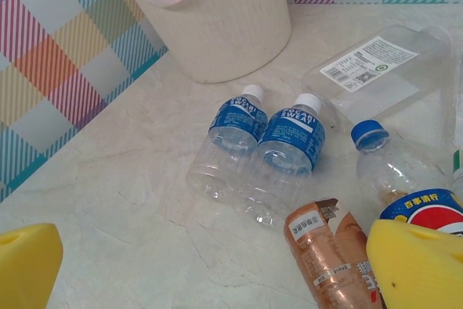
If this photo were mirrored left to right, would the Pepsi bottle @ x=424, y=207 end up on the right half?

no

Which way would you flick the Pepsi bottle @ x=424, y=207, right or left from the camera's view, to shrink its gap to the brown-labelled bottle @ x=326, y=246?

left

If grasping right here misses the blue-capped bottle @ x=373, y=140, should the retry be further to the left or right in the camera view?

right

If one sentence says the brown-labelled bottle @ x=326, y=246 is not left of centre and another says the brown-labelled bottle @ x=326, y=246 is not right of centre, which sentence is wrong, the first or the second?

the second

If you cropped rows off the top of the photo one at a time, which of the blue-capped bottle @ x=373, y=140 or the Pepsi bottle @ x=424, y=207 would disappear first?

the blue-capped bottle

